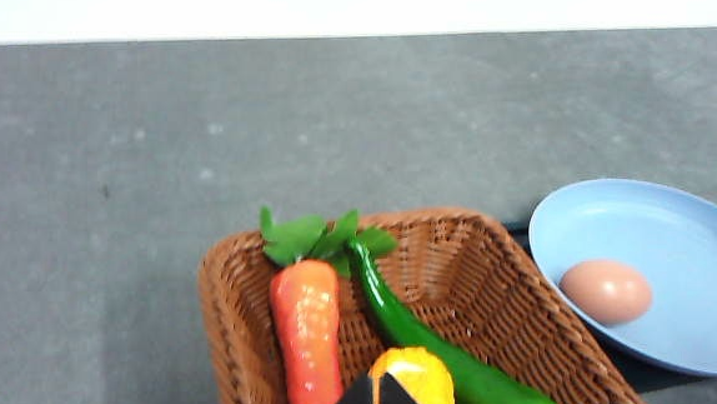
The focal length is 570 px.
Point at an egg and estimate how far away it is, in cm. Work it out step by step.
Position in the image: (610, 289)
Endpoints: (585, 313), (629, 266)
Size in the image = sqrt((629 - 585)^2 + (313 - 266)^2) = 64 px
Real size ≈ 4.7 cm
Distance from the camera = focal length * real size / size in the image = 570 * 4.7 / 64 = 41.9 cm
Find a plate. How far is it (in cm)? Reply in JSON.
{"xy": [701, 258], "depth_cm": 47.9}
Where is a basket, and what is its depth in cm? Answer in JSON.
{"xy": [462, 275], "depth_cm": 39.0}
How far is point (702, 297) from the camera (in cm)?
44.4
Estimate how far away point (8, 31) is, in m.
0.61
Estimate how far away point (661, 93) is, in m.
0.72
